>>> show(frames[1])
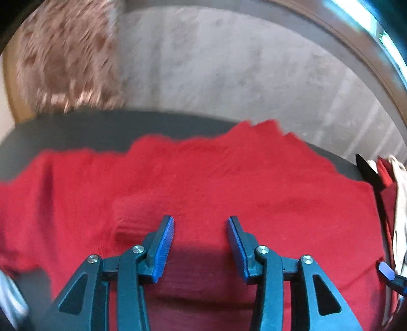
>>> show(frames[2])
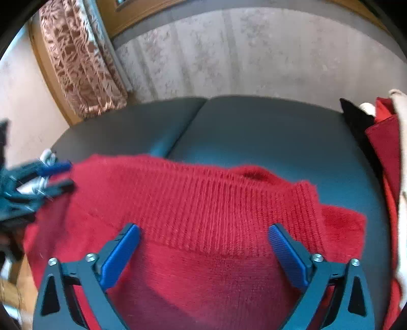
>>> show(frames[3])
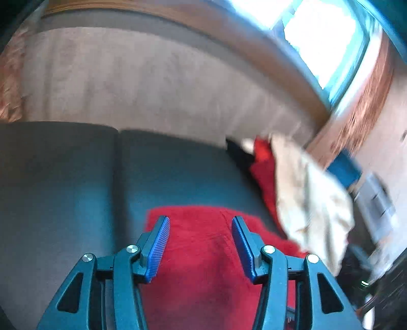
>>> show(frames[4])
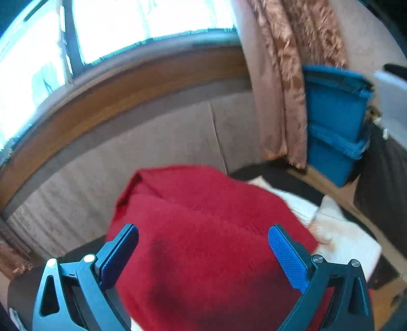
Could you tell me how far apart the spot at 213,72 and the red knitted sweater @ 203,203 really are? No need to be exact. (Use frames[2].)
Around 0.46 meters.

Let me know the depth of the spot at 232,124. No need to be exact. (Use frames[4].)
Around 0.54 meters.

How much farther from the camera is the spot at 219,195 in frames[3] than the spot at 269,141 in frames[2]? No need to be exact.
0.12 meters.

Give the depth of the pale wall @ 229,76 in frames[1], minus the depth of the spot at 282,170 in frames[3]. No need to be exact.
-0.07 meters.

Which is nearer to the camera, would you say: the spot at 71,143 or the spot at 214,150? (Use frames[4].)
The spot at 71,143.

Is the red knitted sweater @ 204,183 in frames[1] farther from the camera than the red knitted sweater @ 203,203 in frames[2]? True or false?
True.

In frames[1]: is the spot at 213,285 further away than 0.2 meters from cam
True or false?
False.

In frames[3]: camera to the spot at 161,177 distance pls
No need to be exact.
Around 0.29 meters.

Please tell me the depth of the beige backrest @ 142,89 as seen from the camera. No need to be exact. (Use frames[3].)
Around 0.39 meters.

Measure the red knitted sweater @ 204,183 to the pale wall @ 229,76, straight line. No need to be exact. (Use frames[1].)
Around 0.31 meters.

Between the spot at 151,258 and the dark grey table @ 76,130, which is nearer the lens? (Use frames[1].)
The spot at 151,258.

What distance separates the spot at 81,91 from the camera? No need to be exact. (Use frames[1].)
Around 0.25 meters.

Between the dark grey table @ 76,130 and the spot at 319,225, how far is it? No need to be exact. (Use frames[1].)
Around 0.42 meters.

